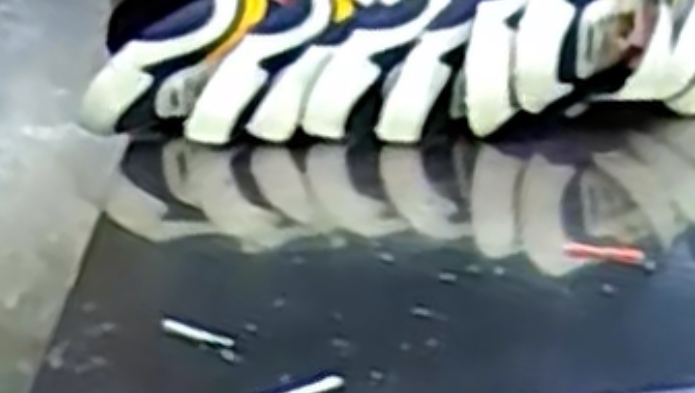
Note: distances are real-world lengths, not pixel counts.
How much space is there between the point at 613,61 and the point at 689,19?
0.08 m

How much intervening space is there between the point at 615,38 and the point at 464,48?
0.535ft

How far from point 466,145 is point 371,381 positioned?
54.7 cm

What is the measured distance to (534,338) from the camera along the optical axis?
848 mm

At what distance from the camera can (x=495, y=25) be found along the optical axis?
1284 millimetres

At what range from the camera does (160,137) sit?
1421mm

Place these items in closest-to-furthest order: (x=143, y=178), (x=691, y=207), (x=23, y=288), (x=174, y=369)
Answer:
(x=174, y=369), (x=691, y=207), (x=143, y=178), (x=23, y=288)

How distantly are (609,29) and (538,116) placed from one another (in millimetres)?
102

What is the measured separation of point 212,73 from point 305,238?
0.595 feet

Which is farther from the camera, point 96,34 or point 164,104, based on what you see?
point 96,34

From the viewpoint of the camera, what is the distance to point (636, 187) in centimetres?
129.5

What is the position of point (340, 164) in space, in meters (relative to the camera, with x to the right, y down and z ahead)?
(-0.006, -0.029, 1.315)

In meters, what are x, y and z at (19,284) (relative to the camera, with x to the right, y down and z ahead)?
(-0.392, 0.106, 1.777)

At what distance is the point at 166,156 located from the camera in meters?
1.41

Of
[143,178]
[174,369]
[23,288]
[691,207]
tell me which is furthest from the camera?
[23,288]

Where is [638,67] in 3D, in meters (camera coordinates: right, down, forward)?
(0.269, -0.120, 1.347)

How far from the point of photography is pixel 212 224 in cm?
136.6

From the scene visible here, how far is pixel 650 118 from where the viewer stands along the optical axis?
4.478ft

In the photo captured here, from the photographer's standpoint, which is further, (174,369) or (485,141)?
(485,141)

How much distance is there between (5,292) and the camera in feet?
5.82

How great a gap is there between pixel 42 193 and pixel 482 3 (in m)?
0.72

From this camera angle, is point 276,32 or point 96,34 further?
point 96,34

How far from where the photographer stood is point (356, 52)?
131.4 centimetres
